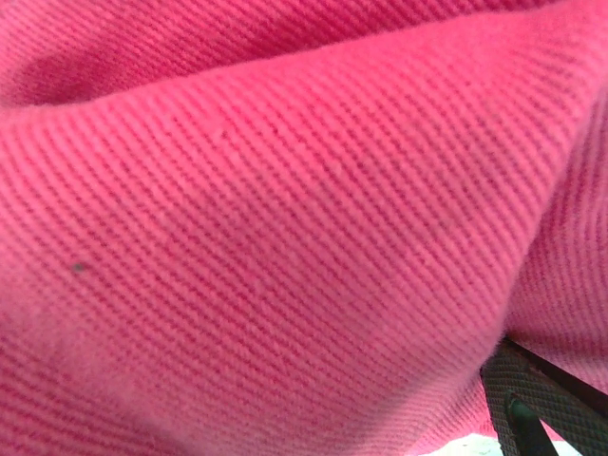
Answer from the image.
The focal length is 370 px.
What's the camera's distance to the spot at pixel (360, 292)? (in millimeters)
~67 mm
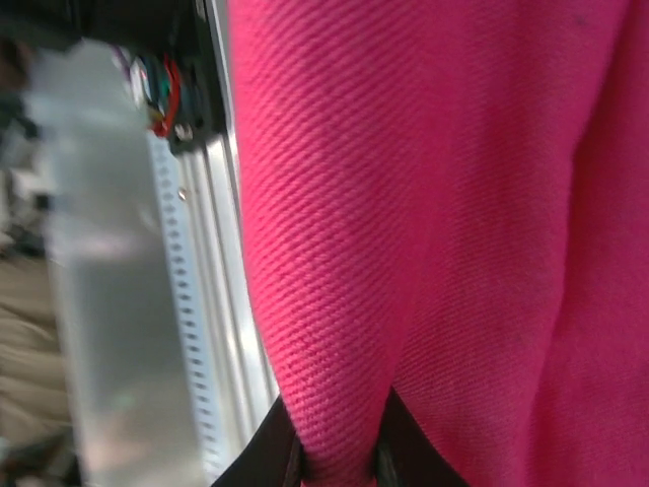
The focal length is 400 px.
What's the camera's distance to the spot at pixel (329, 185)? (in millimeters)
~61 mm
